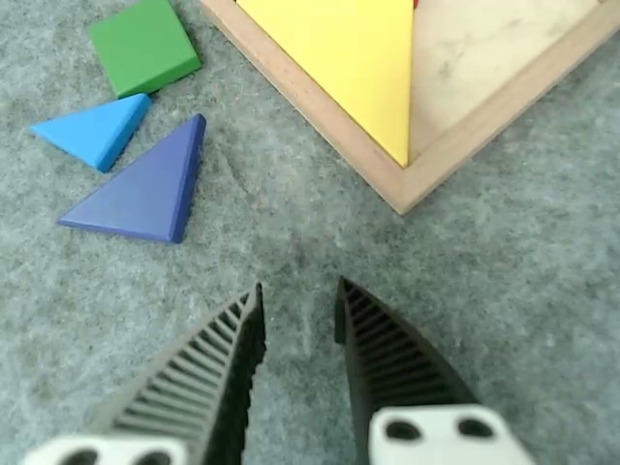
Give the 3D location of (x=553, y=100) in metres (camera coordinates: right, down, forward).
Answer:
(0.082, -0.045, 0.148)

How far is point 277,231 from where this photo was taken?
0.149 metres

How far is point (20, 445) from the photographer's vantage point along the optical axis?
0.471ft

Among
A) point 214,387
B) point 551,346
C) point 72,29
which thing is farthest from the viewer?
point 72,29

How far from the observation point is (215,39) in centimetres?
17.1

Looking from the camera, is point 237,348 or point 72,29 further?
point 72,29

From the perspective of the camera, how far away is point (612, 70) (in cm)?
14.6

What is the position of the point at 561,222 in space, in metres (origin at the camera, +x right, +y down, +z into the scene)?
(0.079, -0.004, 0.138)

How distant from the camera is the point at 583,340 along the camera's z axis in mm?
130

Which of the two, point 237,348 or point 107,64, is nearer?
point 237,348

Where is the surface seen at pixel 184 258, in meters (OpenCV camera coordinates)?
(-0.043, 0.008, 0.151)

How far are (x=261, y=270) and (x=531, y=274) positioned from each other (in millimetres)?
86

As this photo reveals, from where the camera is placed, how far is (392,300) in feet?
0.458

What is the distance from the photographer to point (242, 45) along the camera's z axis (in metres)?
0.159

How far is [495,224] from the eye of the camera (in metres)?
0.141

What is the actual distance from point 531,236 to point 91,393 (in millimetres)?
151

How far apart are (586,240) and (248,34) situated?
5.23 inches

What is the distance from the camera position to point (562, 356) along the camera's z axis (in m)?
0.130

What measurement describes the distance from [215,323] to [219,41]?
0.381ft

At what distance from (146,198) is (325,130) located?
2.56 inches

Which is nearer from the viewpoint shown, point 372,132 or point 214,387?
point 214,387

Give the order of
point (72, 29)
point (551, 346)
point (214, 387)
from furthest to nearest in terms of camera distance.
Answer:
1. point (72, 29)
2. point (551, 346)
3. point (214, 387)
